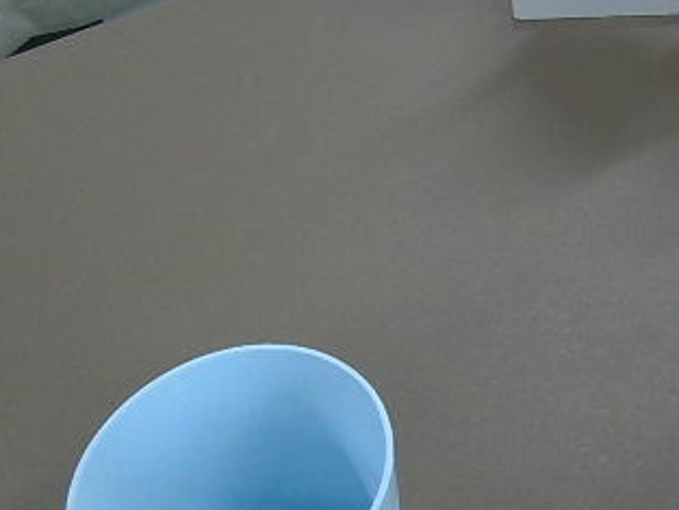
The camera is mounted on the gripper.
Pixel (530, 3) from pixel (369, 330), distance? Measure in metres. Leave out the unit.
0.224

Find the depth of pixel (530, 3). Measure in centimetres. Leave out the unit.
51.2

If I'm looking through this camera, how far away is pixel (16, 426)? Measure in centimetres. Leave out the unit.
37.6

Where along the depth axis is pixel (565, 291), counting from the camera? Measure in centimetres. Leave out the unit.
37.0

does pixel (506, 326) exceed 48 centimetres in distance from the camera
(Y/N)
N

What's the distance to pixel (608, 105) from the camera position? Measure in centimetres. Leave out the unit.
45.0

